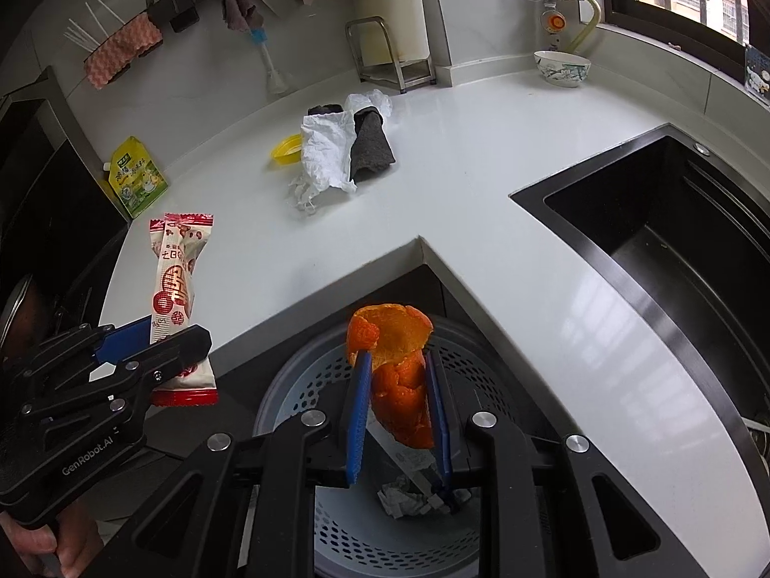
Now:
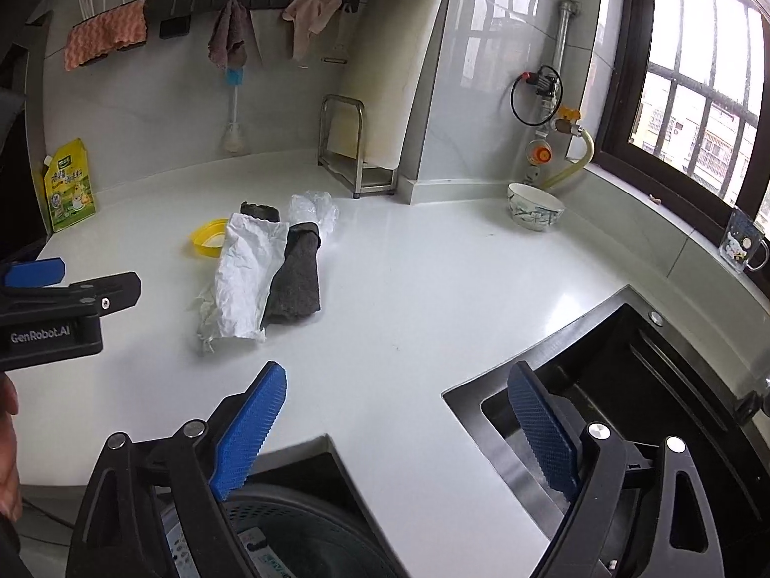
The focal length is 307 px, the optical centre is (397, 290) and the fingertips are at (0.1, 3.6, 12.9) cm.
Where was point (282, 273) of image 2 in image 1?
[357, 143]
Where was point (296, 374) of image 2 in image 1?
[386, 205]
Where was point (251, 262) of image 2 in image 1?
[329, 144]
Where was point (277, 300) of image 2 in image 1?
[359, 160]
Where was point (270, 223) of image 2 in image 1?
[336, 114]
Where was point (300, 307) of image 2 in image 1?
[378, 159]
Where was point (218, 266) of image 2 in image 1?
[303, 154]
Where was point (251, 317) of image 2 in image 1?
[340, 177]
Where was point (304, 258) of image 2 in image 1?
[372, 129]
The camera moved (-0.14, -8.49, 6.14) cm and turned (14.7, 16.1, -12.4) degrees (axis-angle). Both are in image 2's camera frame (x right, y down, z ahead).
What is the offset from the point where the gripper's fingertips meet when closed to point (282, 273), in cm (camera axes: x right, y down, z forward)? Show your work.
Same point in image 1: (357, 143)
Lens distortion: too large to triangulate
Depth by eye: about 27.6 cm
Right of the camera: about -10.8 cm
Down from the camera: about -1.6 cm
Offset = (right, down, depth) - fingertips = (-10.8, -1.6, 27.6) - (0.1, 3.6, 12.9) = (-10.9, -5.2, 14.7) cm
If I closed now, would that point be between the fingertips? no
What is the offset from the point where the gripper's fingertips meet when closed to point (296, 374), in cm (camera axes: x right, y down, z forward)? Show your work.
Same point in image 1: (386, 205)
Lens distortion: too large to triangulate
Depth by eye: about 23.2 cm
Right of the camera: about -8.2 cm
Down from the camera: about 6.8 cm
Offset = (right, down, depth) - fingertips = (-8.2, 6.8, 23.2) - (0.1, 3.6, 12.9) = (-8.3, 3.2, 10.3) cm
If I closed now, would that point be between the fingertips? no
